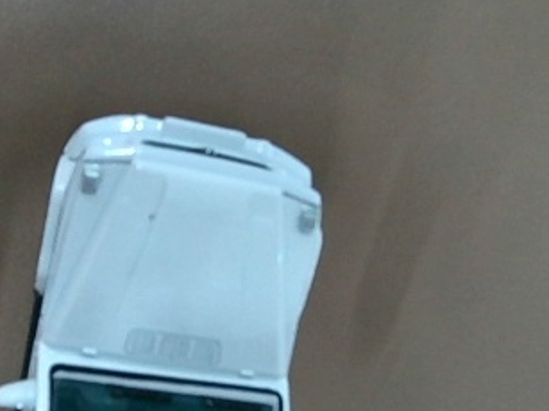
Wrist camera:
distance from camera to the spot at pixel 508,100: 6 in.
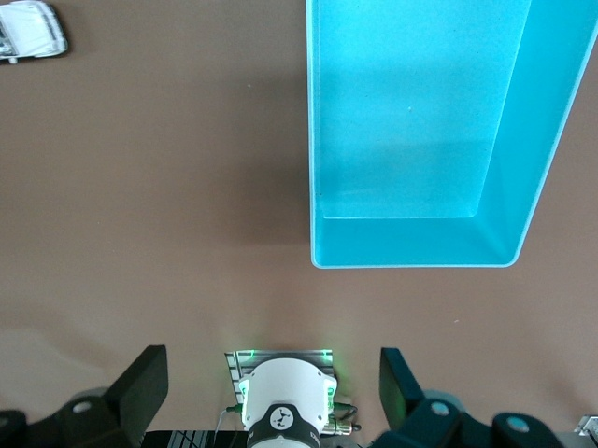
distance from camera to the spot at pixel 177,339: 26 in.
